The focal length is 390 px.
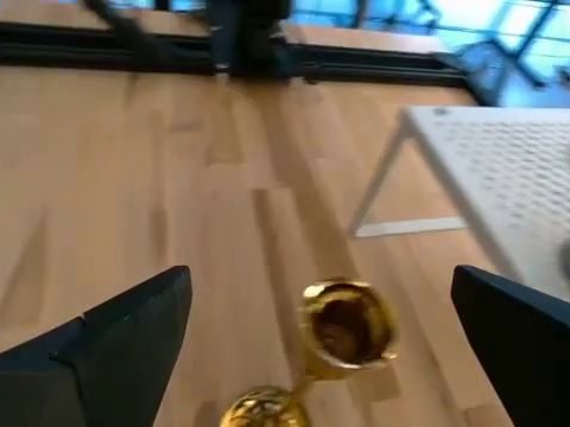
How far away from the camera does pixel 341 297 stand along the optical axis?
0.14m

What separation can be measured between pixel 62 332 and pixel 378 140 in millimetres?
494

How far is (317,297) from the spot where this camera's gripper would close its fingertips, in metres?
0.03

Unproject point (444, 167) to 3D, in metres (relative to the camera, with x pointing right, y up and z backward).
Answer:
(0.107, 0.031, -0.253)

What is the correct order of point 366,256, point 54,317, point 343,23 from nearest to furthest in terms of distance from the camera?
point 54,317
point 366,256
point 343,23

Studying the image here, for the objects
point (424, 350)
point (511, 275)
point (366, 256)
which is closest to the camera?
point (511, 275)

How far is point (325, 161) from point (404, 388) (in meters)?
0.27

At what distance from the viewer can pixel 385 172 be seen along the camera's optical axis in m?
0.33

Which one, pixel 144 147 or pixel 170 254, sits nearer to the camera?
pixel 170 254

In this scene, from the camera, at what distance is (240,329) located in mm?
317

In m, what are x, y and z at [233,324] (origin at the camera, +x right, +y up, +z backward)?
(-0.043, -0.092, -0.319)

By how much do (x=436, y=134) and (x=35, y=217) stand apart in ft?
1.15

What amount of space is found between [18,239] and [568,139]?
1.538 ft

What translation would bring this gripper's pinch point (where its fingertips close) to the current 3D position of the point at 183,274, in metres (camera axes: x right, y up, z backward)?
(-0.039, 0.002, 0.008)

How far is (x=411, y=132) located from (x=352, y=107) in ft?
0.94

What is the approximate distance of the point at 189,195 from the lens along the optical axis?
1.310ft

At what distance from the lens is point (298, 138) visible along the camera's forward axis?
489 millimetres

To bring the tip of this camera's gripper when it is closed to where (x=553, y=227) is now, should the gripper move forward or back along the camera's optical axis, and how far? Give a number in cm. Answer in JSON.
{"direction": "forward", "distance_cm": 12.2}

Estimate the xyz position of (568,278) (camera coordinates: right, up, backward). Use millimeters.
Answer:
(155, -35, -205)

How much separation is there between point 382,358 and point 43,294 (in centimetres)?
29.2

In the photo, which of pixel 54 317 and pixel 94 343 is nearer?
pixel 94 343

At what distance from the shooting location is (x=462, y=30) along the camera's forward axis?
10.140 feet

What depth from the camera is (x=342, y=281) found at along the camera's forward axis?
13.5 centimetres

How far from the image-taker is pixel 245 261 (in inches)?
14.15

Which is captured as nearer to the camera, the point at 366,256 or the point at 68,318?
the point at 68,318

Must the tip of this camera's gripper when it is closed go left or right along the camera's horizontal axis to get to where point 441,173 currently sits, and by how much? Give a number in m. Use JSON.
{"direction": "right", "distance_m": 0.092}

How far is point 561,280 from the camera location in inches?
8.03
